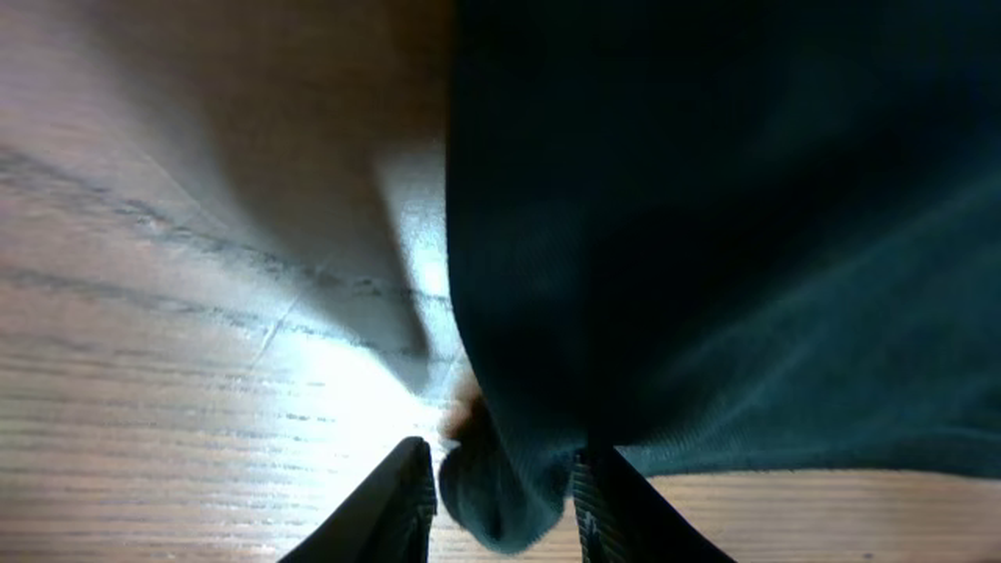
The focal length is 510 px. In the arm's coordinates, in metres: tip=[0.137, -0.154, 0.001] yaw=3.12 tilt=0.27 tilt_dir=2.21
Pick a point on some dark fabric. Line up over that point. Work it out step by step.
Dark fabric: pixel (724, 205)
Going straight down, the gripper lands at: (498, 462)
Error right in the picture ≈ 0.038 m
Error up in the picture ≈ 0.046 m
Picture right, in the arm's axes = (cos(yaw), sin(yaw)) = (cos(3.12), sin(3.12)) = (-1.000, 0.022)
Picture up, in the arm's axes = (-sin(yaw), cos(yaw)) = (-0.022, -1.000)
Move = error right × picture right + error up × picture up = 0.038 × (-1.000, 0.022) + 0.046 × (-0.022, -1.000) = (-0.039, -0.045) m
Target = tip + move = (0.137, -0.154) + (-0.039, -0.045) = (0.098, -0.199) m
Distance to move = √((-0.039)² + (-0.045)²) = 0.060 m
Already lined up (within 0.02 m)? 0.060 ≥ 0.02, so no
